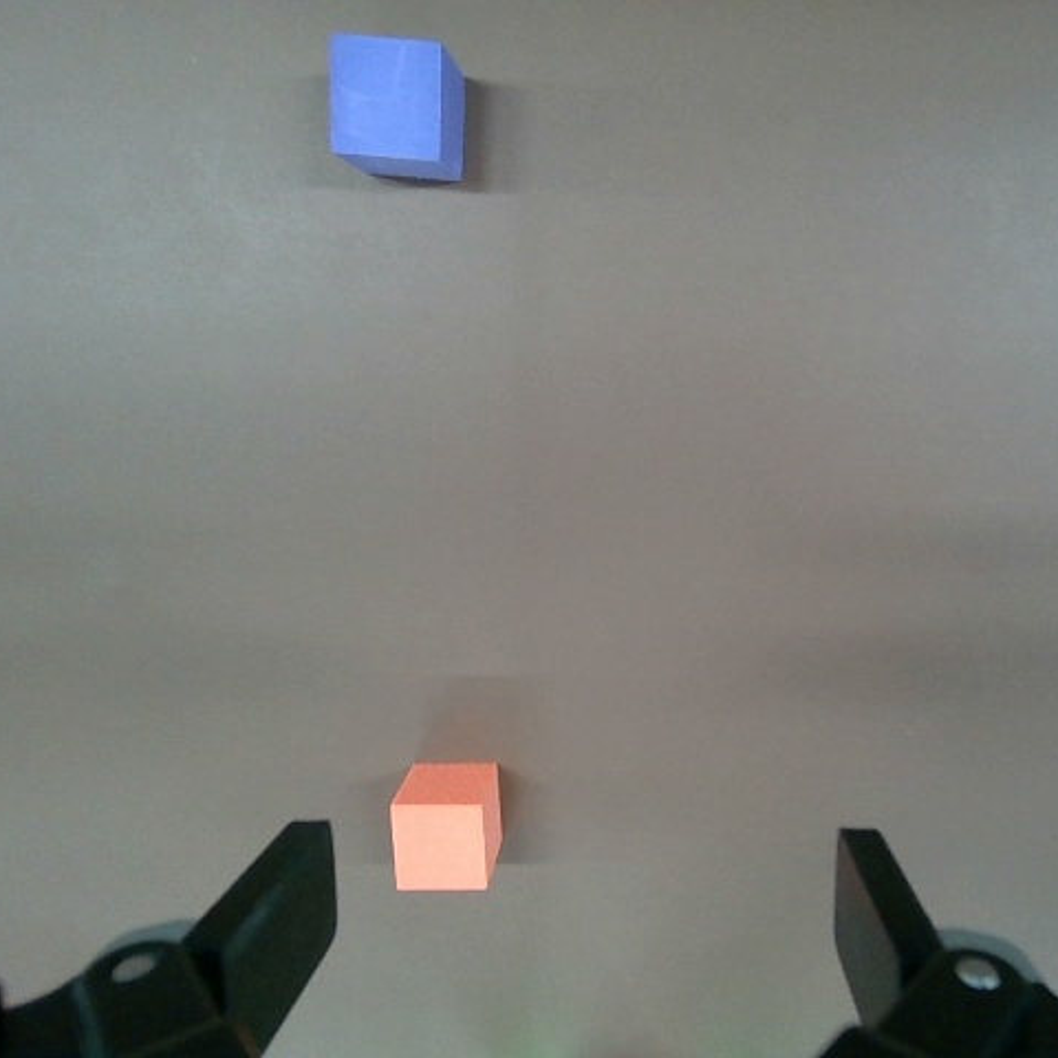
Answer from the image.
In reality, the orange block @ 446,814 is 0.074m wide.
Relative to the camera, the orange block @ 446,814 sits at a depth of 0.554m.
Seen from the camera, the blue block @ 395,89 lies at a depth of 0.456m.
